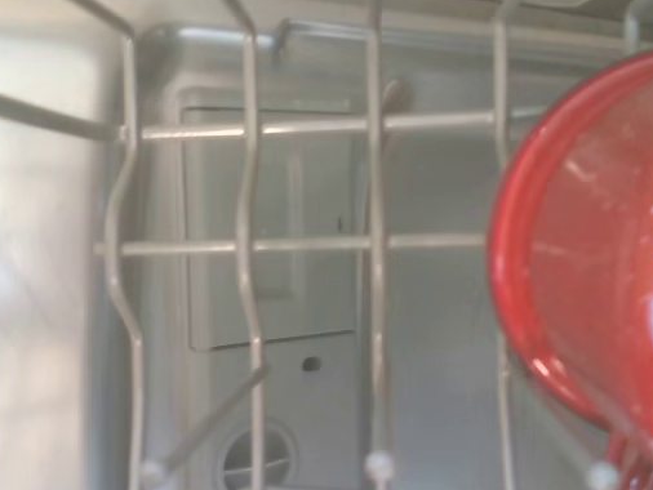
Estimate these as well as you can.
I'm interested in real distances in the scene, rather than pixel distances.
How far is the point at (221,272) from the point at (482,63)?
Answer:
About 17.4 cm, straight-line.
How far is the point at (244,388) from the point at (302,301)?
Answer:
About 4.5 cm, straight-line.
How far is the point at (482,66) from the point at (305,221)?
Answer:
About 13.0 cm, straight-line.
Do you think the point at (482,63) or the point at (240,388) is closer to the camera?
Answer:
I'd say the point at (240,388).
Tell me how far into the scene the point at (244,388) sits, measured from the camera.
Answer:
32.9 cm.
Find which of the point at (482,66) and the point at (302,301) lies farther from the camera.
Answer:
The point at (482,66) is further away.
Find the distance between the point at (221,272) and the camera.
Answer:
Around 32.5 cm.
